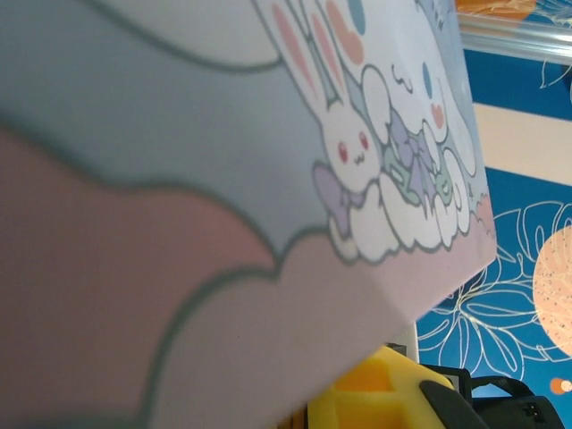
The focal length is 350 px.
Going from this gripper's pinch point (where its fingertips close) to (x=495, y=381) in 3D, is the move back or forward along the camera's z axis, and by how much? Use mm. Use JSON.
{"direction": "forward", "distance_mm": 127}

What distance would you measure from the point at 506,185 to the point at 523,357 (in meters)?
0.295

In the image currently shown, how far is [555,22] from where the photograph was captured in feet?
1.935

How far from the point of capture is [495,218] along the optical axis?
2.029 feet

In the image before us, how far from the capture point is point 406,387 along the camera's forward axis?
0.061m

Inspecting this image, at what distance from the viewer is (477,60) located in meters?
0.649

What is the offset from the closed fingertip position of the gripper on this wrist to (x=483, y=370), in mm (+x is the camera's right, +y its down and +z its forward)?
(336, 234, 504)

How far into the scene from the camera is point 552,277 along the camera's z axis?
595mm

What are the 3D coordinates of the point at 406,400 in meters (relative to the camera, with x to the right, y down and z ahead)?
(0.020, 0.031, 0.057)

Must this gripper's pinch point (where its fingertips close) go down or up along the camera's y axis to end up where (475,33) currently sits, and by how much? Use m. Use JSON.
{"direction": "up", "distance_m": 0.364}

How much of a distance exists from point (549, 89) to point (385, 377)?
0.764 metres

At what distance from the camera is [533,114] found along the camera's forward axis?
2.052 feet

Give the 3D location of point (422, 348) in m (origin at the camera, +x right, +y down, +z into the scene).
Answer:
(0.240, 0.237, 0.616)

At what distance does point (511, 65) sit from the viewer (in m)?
0.639

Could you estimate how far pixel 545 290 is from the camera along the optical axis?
23.40 inches

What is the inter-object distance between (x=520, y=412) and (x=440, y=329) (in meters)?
0.441

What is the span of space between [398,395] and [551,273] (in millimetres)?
696

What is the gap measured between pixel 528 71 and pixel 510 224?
11.16 inches

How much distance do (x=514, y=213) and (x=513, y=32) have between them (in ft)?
1.049

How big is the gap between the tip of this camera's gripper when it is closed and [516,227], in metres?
0.656

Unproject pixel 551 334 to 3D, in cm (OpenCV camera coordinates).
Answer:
(44.7, 20.4, 58.6)

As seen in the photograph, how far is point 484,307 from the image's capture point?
0.607m
